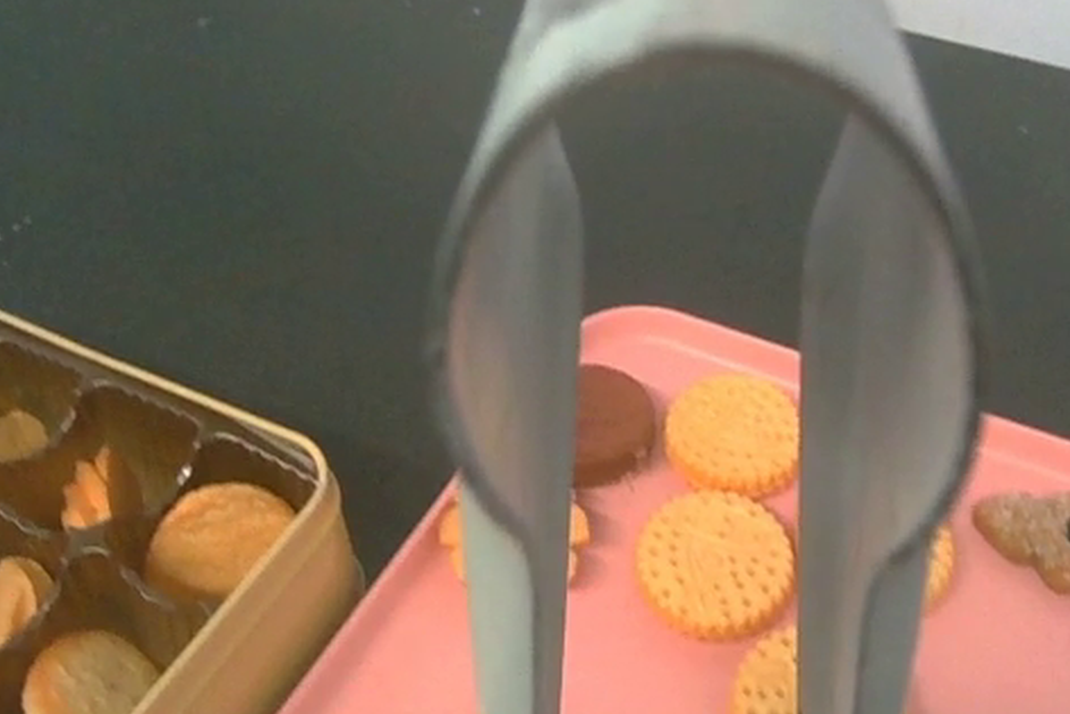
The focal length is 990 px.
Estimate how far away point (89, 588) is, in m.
0.246
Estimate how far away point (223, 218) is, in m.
0.428
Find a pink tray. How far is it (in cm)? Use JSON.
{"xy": [1057, 687], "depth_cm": 27.2}
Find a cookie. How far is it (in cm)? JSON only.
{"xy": [717, 551], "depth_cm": 29.2}
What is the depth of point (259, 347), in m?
0.369
